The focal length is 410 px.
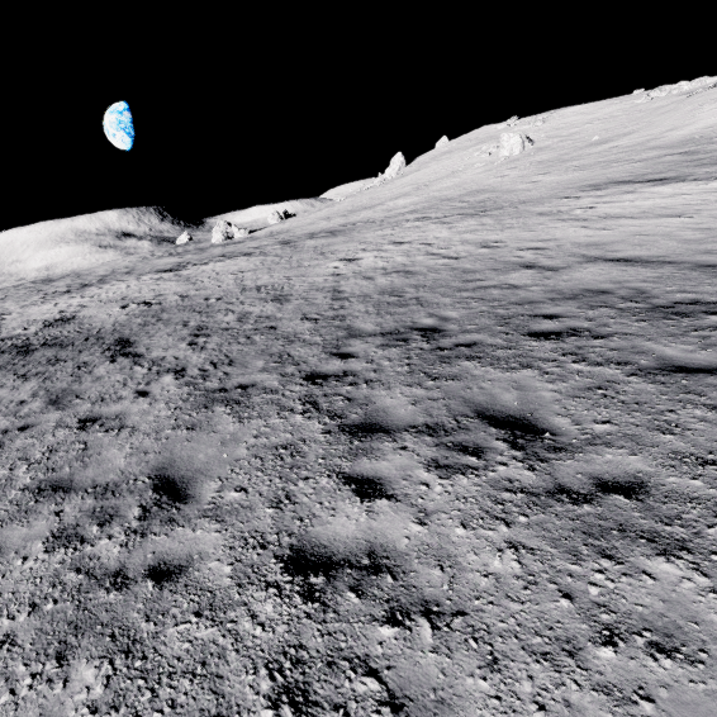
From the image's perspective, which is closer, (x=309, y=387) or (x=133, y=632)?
(x=133, y=632)

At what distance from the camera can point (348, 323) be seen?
10.2 m

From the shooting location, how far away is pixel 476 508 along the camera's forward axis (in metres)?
3.67

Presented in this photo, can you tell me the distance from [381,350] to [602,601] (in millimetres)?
5682

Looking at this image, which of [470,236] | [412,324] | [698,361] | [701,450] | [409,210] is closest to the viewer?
[701,450]

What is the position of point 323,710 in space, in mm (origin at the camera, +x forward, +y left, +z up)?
(2355, 207, -2075)

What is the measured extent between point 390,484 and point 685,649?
241 cm

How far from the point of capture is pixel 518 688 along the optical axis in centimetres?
232

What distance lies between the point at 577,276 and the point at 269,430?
8.83 metres

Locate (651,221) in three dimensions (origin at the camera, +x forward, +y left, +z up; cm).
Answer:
(1446, -1017, 477)

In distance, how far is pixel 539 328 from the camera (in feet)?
25.0

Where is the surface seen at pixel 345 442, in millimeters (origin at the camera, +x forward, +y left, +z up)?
(5055, 170, -1056)

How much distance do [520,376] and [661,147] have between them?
3139 centimetres

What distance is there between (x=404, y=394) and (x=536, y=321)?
144 inches

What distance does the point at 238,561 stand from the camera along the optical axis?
3.51 m

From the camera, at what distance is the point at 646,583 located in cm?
279

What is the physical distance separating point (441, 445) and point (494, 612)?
6.75 feet

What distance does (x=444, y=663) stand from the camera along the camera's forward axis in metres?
2.50

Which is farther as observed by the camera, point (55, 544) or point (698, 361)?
point (698, 361)

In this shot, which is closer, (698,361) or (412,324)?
(698,361)

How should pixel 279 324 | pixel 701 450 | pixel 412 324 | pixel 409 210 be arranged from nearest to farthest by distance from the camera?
pixel 701 450 → pixel 412 324 → pixel 279 324 → pixel 409 210

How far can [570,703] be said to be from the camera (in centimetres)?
222

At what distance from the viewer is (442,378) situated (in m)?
6.35
